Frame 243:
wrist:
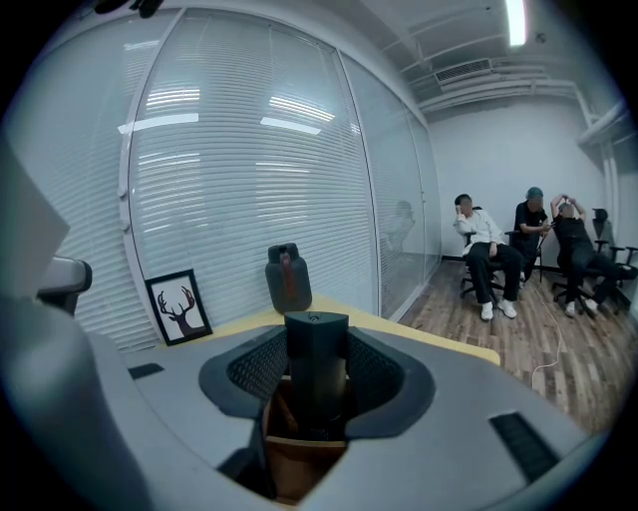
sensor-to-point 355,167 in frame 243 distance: 78.0 centimetres
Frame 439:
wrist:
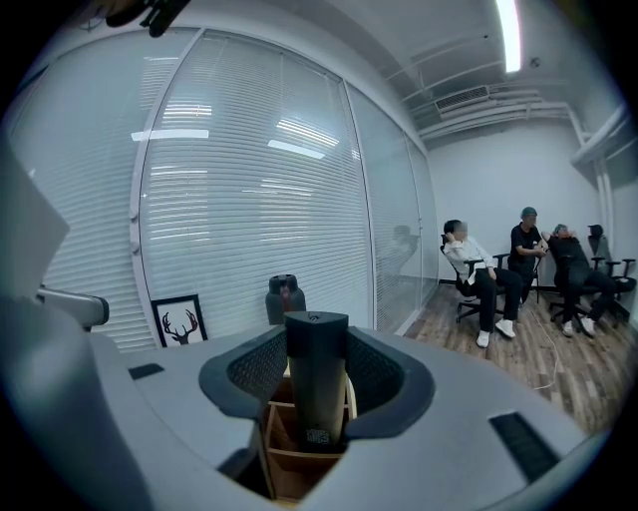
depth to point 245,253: 51.8 centimetres
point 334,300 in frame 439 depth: 77.5 centimetres
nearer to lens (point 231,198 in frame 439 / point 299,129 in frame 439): point 231,198 in frame 439
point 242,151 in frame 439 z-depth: 49.4 centimetres
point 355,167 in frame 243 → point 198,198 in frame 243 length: 78.0 centimetres
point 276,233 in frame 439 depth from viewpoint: 59.1 centimetres
